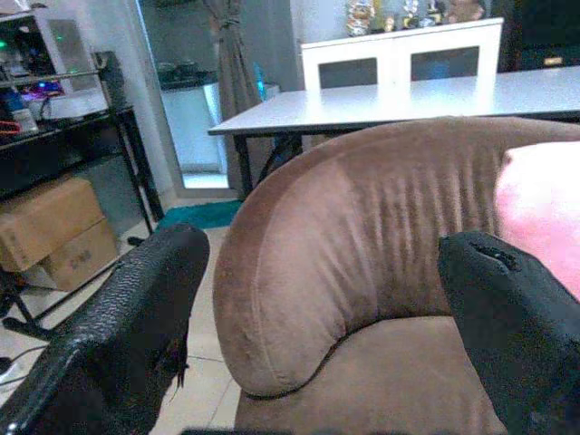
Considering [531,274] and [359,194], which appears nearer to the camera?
[531,274]

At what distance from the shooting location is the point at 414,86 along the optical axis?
4.189 ft

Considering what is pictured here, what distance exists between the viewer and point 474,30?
4.276 feet

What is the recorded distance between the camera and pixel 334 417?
568 millimetres

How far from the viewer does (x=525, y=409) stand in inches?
2.72

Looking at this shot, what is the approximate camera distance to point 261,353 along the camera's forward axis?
1.870ft

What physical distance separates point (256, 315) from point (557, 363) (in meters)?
0.530

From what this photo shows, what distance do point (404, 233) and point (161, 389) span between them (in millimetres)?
683

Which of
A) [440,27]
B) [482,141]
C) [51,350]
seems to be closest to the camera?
[51,350]

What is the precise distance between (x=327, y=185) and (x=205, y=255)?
610 mm

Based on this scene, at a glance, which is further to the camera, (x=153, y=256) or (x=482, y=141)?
(x=482, y=141)

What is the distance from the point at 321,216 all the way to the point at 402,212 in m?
0.165

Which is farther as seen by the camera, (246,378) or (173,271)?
(246,378)

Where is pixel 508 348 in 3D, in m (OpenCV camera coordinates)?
(0.042, 0.026, 0.073)

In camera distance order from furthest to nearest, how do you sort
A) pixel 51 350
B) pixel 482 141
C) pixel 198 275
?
pixel 482 141 → pixel 198 275 → pixel 51 350

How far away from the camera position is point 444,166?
720 mm

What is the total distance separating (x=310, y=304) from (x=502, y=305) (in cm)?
57.8

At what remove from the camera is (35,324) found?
4.470 ft

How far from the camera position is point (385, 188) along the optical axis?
0.720 m

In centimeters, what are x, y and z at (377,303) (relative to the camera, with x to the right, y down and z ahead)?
(16.4, 17.3, 74.3)

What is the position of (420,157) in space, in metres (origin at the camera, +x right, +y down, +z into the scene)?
(0.246, -0.117, 0.729)

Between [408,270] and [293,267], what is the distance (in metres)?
0.248

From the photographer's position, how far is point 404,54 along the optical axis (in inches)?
55.00
